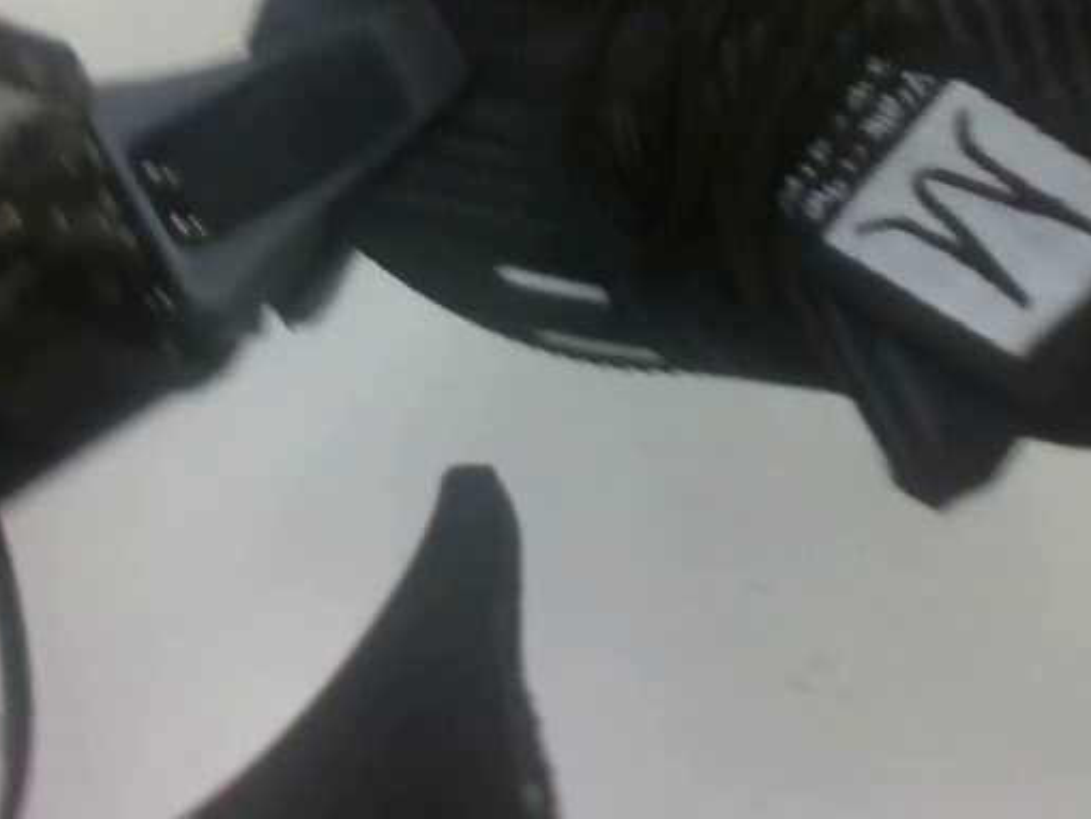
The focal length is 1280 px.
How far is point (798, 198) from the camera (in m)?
0.186
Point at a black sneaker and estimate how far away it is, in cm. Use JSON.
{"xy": [779, 131], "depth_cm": 19.1}
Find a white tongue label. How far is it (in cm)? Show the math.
Pixel: (978, 217)
Edge pixels: (931, 308), (1045, 134)
Span in pixels = √((1045 - 931)² + (308 - 134)²) = 208 px
Real span ≈ 2.5 cm
Distance from the camera = focal length · real span / span in pixels = 1280 · 2.5 / 208 = 15.4 cm
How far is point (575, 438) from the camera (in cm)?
47.3
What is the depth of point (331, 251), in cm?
28.2
